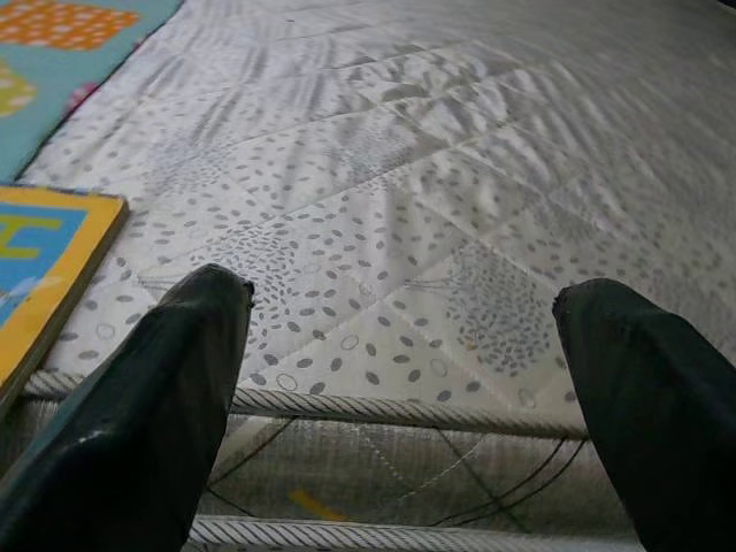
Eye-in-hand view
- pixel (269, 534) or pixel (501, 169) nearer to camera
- Pixel (269, 534).
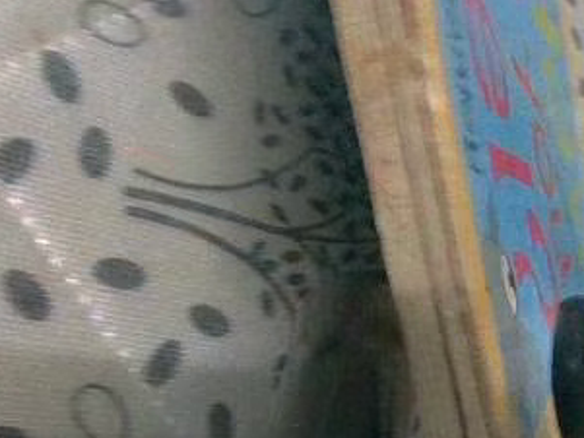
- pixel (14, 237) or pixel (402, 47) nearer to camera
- Pixel (402, 47).
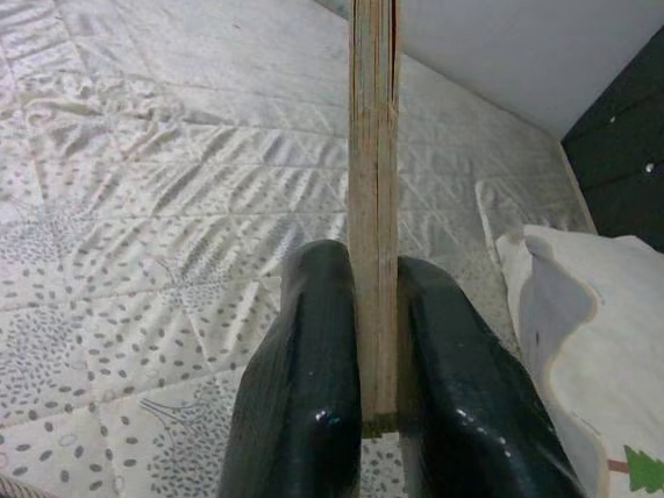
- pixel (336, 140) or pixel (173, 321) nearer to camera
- Pixel (173, 321).
